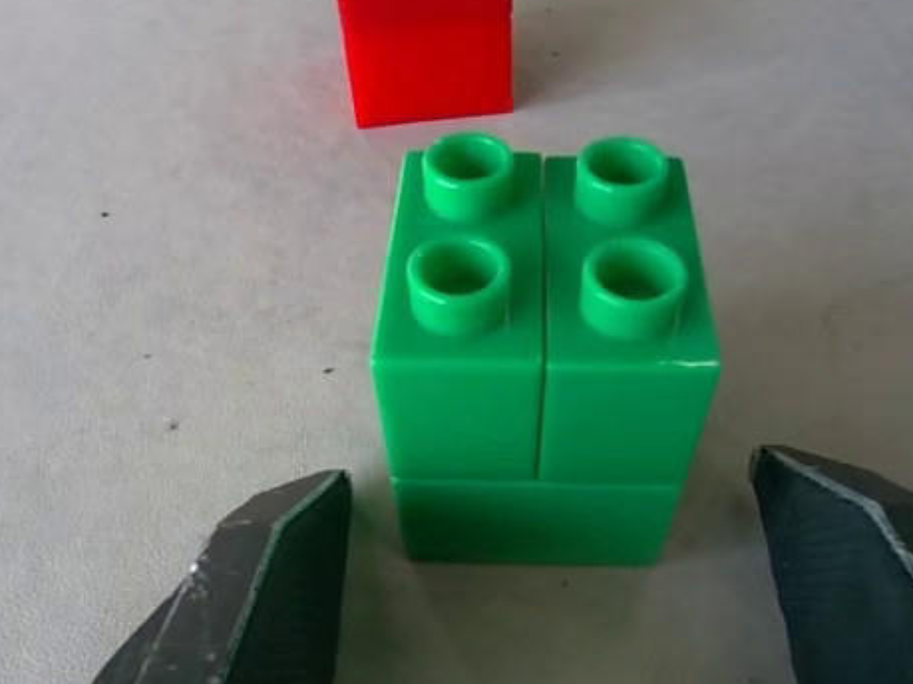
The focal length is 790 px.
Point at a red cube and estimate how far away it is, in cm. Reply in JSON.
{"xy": [426, 50], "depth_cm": 14.1}
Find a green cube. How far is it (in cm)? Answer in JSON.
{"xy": [553, 398], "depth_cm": 7.6}
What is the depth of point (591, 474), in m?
0.083
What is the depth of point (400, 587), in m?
0.099
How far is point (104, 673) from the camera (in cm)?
6.3
